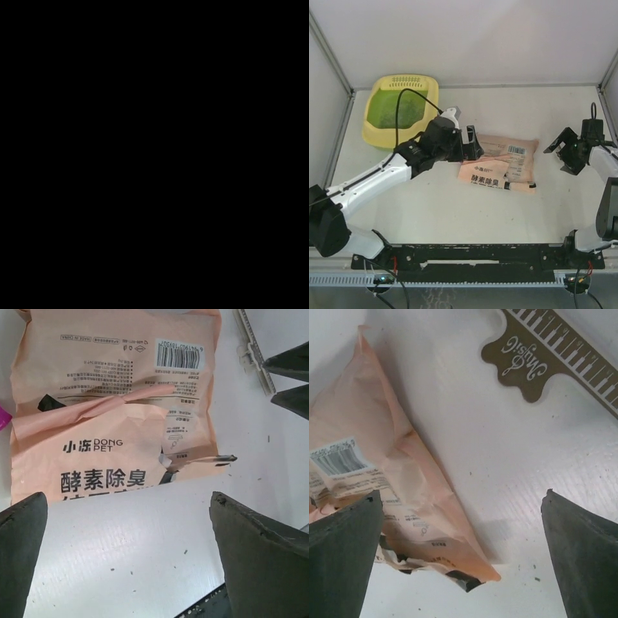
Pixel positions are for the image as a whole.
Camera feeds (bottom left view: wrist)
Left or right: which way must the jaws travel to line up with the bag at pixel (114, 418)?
left
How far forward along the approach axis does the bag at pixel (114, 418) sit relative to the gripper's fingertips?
14.9 cm
